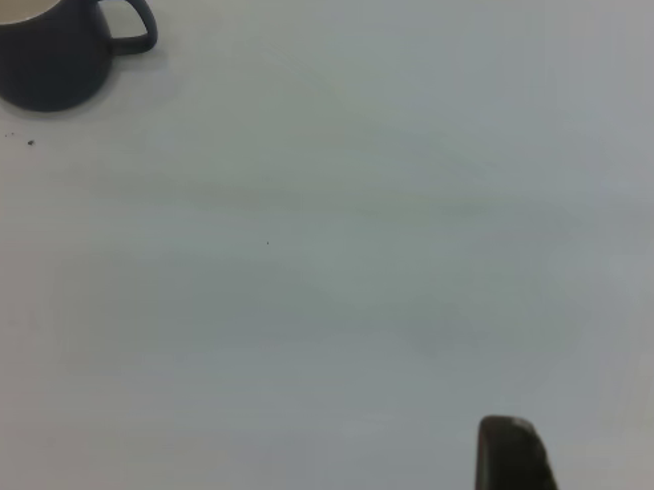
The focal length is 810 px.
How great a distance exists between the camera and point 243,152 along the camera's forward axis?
0.555 meters

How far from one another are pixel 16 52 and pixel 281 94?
17.4 cm

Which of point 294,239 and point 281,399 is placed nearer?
point 281,399

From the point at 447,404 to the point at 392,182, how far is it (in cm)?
15.5

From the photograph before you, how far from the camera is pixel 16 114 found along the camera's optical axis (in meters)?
0.573

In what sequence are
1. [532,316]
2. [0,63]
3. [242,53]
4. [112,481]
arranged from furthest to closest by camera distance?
[242,53] > [0,63] > [532,316] > [112,481]

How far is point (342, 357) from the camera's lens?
482mm

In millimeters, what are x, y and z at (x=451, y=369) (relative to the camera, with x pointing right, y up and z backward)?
(74, -74, -478)

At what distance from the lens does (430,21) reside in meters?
0.606

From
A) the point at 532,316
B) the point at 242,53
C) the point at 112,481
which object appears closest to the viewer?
the point at 112,481

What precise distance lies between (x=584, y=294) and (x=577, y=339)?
31mm

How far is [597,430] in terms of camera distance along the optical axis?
458mm

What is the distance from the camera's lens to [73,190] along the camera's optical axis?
54.3 centimetres

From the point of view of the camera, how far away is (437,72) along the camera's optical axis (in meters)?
0.583

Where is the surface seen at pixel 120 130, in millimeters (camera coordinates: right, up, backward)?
(-143, 79, -565)

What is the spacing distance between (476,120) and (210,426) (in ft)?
0.901

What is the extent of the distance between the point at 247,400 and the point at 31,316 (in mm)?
146

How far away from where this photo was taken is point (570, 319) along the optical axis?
1.610ft

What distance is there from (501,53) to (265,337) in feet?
0.900

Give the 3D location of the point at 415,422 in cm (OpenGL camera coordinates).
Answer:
(5.1, -10.2, -46.3)

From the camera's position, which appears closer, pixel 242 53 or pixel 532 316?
pixel 532 316

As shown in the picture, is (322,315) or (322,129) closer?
(322,315)

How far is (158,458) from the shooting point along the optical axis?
18.00 inches
